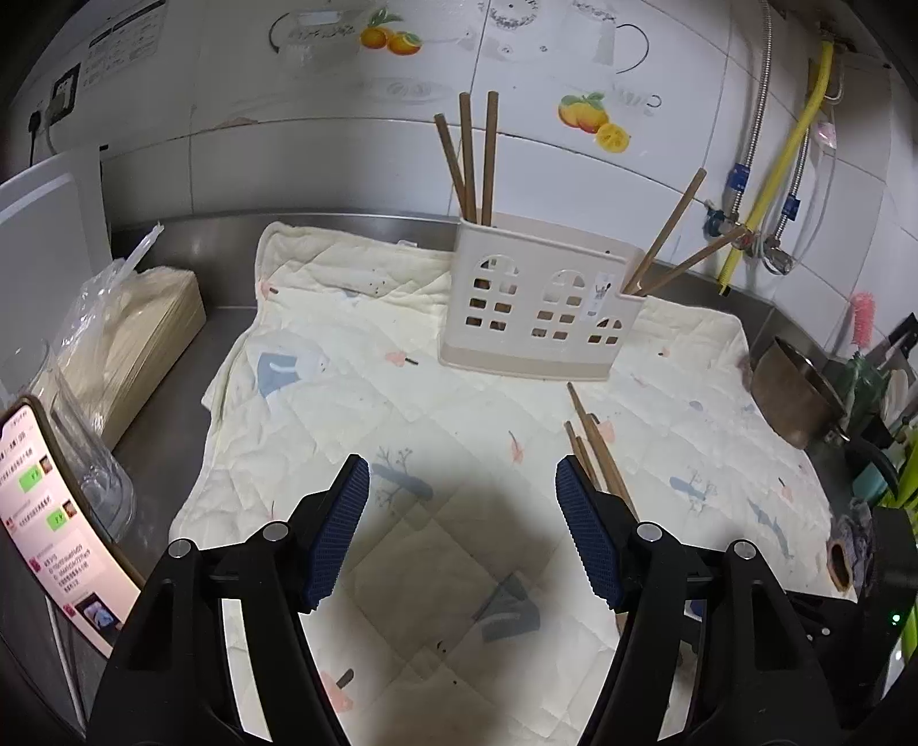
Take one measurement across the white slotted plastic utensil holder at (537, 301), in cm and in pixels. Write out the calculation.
Actual size ≈ 15.4 cm
Edges: (532, 377), (557, 225)
Size in pixels = √((557 - 532)² + (377 - 225)²) = 154 px
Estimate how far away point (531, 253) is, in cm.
26.9
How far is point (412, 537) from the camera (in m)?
0.20
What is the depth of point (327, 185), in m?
0.34
